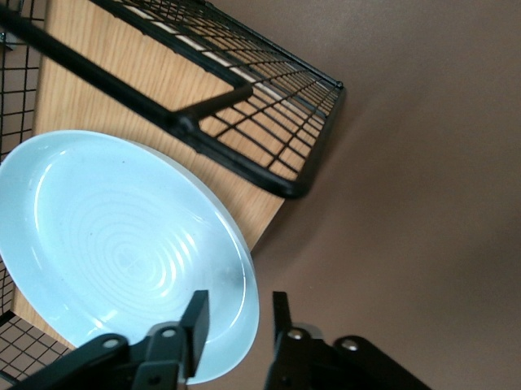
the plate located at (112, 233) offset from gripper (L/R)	8.4 cm to the left
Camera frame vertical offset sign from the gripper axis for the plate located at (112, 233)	up
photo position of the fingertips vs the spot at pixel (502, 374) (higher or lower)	higher
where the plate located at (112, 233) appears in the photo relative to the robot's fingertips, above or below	above
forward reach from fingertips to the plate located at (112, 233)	3.9 cm
